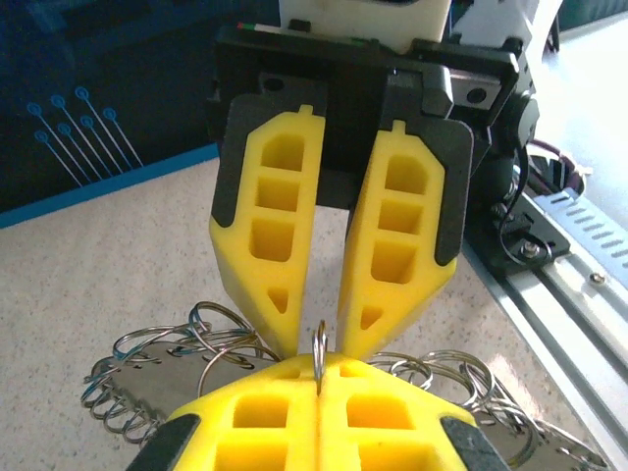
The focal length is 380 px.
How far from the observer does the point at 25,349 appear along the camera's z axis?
392mm

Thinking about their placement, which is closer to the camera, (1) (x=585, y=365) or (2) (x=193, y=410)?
(2) (x=193, y=410)

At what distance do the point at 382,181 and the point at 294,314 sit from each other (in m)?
0.040

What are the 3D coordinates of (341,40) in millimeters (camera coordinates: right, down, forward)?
(9, -60, 118)

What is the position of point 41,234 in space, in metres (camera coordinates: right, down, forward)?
(-0.393, -0.001, 0.546)

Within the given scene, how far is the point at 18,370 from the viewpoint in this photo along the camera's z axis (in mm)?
375

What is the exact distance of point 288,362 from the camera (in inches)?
3.31

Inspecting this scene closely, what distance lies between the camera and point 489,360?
276mm

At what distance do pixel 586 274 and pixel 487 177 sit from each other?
0.361 feet

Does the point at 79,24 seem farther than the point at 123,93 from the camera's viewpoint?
No

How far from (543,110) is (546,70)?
0.108 meters

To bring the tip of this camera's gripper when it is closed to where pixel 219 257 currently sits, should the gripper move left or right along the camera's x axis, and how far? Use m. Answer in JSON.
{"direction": "left", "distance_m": 0.025}

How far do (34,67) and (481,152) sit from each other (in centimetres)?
61.4

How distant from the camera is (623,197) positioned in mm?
351

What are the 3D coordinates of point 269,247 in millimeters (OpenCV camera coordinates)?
(-12, 3, 102)

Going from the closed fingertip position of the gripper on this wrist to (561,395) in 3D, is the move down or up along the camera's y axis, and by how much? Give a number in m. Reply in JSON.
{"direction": "down", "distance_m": 0.072}

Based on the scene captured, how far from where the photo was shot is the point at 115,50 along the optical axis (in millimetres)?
521

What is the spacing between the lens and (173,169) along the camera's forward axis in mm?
591

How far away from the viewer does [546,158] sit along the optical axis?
0.404 meters

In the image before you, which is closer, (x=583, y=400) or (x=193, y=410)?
(x=193, y=410)

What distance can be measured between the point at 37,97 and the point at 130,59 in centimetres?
14.7

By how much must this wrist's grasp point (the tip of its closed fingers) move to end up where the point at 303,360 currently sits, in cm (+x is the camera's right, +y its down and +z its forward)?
(-0.4, -0.6, -0.8)

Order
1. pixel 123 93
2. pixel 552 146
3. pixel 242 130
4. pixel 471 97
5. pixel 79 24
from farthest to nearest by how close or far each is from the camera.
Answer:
pixel 123 93, pixel 79 24, pixel 552 146, pixel 471 97, pixel 242 130

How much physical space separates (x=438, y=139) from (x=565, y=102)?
0.489 metres

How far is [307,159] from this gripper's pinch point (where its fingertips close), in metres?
0.054

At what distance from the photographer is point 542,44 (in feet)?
0.956

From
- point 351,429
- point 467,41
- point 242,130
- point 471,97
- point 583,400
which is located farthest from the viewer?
point 467,41
